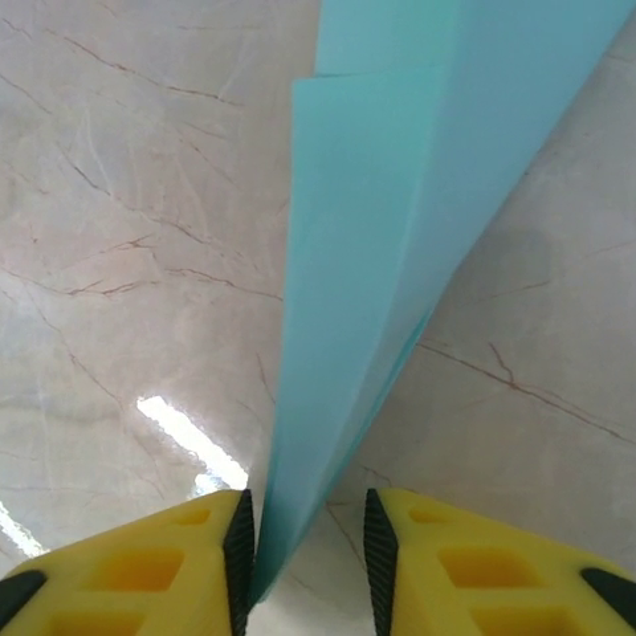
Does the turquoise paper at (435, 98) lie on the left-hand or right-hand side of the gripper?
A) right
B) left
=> A
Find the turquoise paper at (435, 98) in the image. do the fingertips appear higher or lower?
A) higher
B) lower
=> B
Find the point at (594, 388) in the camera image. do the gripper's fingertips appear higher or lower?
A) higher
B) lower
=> B
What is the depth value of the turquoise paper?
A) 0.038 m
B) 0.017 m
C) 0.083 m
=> C
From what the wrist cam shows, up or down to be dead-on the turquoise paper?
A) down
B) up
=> B
